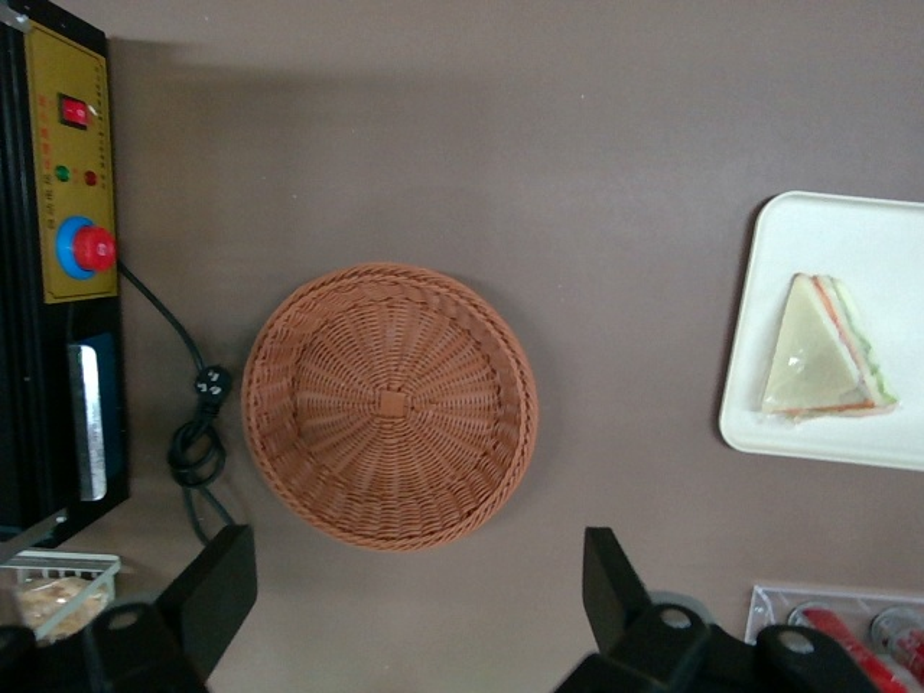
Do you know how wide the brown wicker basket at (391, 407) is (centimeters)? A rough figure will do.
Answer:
Probably around 29 centimetres.
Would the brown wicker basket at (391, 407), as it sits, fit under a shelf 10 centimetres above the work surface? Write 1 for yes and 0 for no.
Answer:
1
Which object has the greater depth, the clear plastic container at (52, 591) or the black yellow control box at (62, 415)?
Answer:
The clear plastic container is further.
